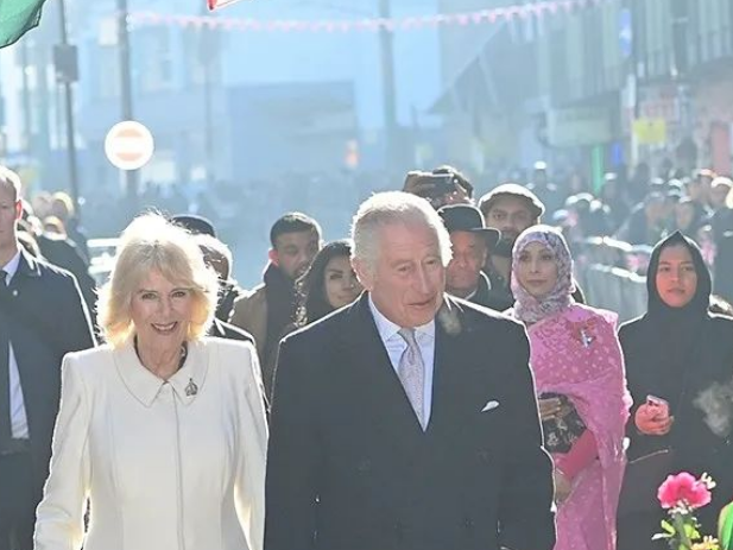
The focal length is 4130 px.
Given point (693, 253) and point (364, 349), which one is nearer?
point (364, 349)

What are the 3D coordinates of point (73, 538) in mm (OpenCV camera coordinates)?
(-830, 746, 11653)

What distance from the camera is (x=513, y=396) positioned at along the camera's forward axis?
1103 centimetres

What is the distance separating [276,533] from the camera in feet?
35.7

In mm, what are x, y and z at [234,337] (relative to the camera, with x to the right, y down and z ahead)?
(-515, 246, 16104)

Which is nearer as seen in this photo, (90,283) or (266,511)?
(266,511)

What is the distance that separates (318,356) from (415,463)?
428 millimetres

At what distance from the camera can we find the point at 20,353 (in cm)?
1684

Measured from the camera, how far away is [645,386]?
17597 mm

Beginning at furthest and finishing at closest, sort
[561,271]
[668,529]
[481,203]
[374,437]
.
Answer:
[481,203]
[561,271]
[374,437]
[668,529]

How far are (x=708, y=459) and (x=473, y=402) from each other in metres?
6.24

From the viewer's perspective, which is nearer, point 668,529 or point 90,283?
point 668,529

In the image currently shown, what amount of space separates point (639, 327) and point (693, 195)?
84.1 feet

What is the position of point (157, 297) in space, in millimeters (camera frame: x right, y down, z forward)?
(-598, 65, 11806)

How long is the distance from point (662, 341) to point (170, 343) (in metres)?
6.00

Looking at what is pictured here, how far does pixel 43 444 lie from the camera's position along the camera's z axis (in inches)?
659

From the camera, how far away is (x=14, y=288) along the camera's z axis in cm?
1713

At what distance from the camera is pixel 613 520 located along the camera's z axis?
15.3m

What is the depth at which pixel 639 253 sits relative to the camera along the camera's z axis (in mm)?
43665

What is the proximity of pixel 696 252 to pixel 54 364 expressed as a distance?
2.83 m

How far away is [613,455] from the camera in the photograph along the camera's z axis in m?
15.2

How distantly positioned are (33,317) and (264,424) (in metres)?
5.11

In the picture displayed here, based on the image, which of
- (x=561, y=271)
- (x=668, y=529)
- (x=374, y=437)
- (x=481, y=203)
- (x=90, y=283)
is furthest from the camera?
(x=90, y=283)
